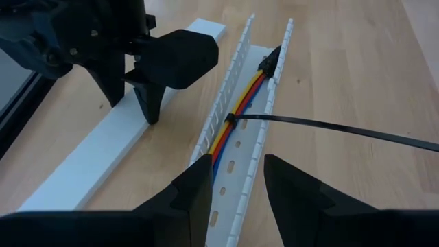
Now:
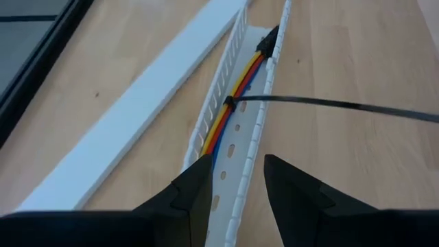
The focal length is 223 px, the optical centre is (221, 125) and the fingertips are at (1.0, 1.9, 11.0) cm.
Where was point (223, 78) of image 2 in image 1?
[225, 96]
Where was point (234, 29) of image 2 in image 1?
[238, 49]
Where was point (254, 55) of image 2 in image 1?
[256, 73]
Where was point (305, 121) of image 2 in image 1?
[304, 142]
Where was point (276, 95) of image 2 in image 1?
[276, 115]
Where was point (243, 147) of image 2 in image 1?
[243, 164]
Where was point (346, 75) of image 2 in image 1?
[345, 98]
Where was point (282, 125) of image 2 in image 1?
[281, 144]
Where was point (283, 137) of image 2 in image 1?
[283, 156]
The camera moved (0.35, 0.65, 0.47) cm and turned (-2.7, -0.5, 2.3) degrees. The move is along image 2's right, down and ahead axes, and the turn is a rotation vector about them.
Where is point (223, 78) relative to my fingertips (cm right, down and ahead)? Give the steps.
Same point in image 1: (225, 96)
Lens distortion: small
Corrected for the turn = (225, 96) rotated by (2.7, 0.5, -2.3) degrees = (226, 85)
Parallax in y = 85 - 78 = 7 px, too small to triangulate
Depth ~ 25.2 cm
Right of the camera = (x - centre x) * depth / focal length = (223 - 221) * 25.2 / 223 = 0.2 cm
Down from the camera = (y - centre y) * depth / focal length = (78 - 125) * 25.2 / 223 = -5.3 cm
Offset = (right, down, depth) - fingertips = (0.2, -5.3, 25.2) - (1.0, 1.9, 11.0) = (-0.8, -7.2, 14.2) cm
Between the fingers? no
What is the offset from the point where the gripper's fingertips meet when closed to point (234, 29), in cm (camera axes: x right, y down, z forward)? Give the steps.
Same point in image 1: (238, 49)
Lens distortion: small
Corrected for the turn = (238, 49) rotated by (2.7, 0.5, -2.3) degrees = (237, 36)
Parallax in y = 36 - 29 = 7 px, too small to triangulate
Depth ~ 26.3 cm
Right of the camera ~ 1.6 cm
Down from the camera ~ -11.5 cm
Offset = (right, down, depth) - fingertips = (1.6, -11.5, 26.3) - (1.0, 1.9, 11.0) = (0.6, -13.4, 15.3) cm
Between the fingers? no
